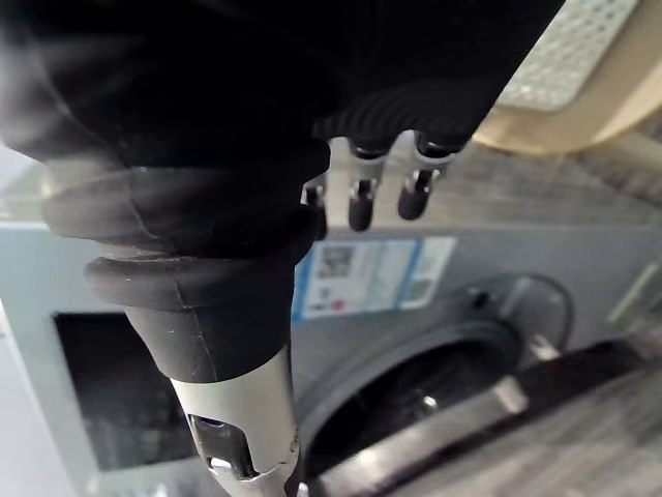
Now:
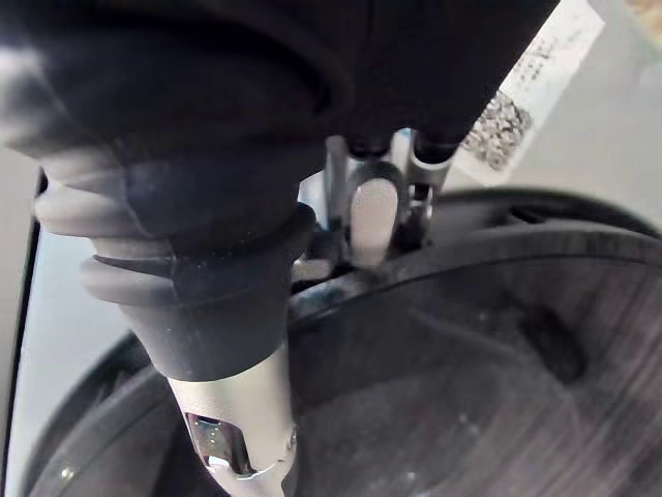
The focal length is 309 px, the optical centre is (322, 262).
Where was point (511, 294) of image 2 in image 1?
[477, 320]
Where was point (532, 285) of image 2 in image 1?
[486, 313]
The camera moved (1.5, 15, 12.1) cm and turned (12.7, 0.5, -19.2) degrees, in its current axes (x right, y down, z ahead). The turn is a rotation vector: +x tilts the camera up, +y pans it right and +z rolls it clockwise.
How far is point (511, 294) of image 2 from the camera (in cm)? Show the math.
Same point in image 1: (477, 320)
Lens distortion: small
With the camera's turn undone = (477, 320) rotated by (-12.7, -0.5, 19.2) degrees = (445, 447)
Disparity in y = 447 - 294 = 153 px
Pixels from centre = 447 - 262 = 185 px
Depth = (focal length · move down - pixels from centre · move ahead) / disparity = (309 · 15 - 185 · 12.1) / 153 = (4635 - 2238.5) / 153 = 2396.5 / 153 = 15.7 cm
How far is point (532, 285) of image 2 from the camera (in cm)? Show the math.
Same point in image 1: (486, 313)
Lens distortion: small
With the camera's turn undone = (486, 313) rotated by (-12.7, -0.5, 19.2) degrees = (456, 442)
Disparity in y = 442 - 285 = 157 px
Pixels from centre = 442 - 262 = 180 px
Depth = (focal length · move down - pixels from centre · move ahead) / disparity = (309 · 15 - 180 · 12.1) / 157 = (4635 - 2178) / 157 = 2457 / 157 = 15.6 cm
